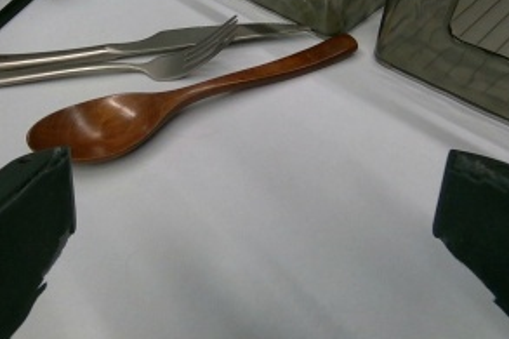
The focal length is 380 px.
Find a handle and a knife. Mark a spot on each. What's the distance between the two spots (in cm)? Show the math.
Handle: pixel (313, 58), depth ≈ 21.2 cm
Knife: pixel (172, 39), depth ≈ 24.0 cm
Difference in the image plane ≈ 8.4 cm
Depth difference = 24.0 - 21.2 = 2.8 cm
Distance = sqrt(difference in the image plane^2 + depth difference^2) = sqrt(8.4^2 + 2.8^2) = 8.9 cm
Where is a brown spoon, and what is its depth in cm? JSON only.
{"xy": [106, 126], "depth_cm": 19.0}
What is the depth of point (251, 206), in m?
0.162
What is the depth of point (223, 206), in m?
0.164
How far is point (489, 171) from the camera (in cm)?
7.2
